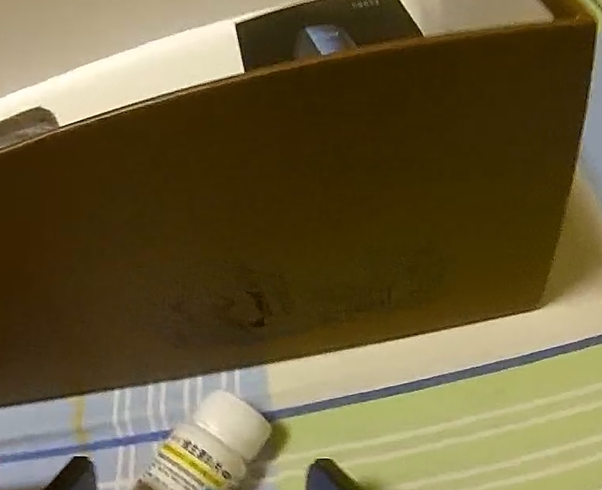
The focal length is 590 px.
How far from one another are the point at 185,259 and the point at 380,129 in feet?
0.21

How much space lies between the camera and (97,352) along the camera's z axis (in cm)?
19.6

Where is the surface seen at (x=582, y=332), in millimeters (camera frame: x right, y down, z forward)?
(103, 28, 199)

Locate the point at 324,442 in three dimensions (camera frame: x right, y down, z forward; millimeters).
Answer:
(9, 66, 194)

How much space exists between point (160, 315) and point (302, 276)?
0.154 ft

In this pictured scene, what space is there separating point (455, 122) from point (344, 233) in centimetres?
4.5

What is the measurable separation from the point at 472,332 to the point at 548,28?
120mm

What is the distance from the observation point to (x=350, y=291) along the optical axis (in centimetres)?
18.5

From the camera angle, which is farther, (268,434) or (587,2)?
(587,2)

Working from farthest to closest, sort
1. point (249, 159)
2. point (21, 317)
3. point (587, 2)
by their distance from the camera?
1. point (587, 2)
2. point (21, 317)
3. point (249, 159)

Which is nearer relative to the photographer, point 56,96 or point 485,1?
point 485,1

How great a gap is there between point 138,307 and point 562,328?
148 millimetres

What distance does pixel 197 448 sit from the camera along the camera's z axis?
0.575 feet

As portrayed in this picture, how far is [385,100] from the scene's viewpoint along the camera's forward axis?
12.8cm

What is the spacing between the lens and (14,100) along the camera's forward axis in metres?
0.37

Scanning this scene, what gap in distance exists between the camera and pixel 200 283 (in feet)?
0.56

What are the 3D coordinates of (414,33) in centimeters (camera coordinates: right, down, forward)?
(5.1, -9.1, 24.4)

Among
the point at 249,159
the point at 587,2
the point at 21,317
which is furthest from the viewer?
the point at 587,2

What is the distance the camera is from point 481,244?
0.569 ft

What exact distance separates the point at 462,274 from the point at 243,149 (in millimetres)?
87

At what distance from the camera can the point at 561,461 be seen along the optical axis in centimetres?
17.4

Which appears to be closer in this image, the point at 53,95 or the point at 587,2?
the point at 587,2

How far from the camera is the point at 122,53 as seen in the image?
1.211ft
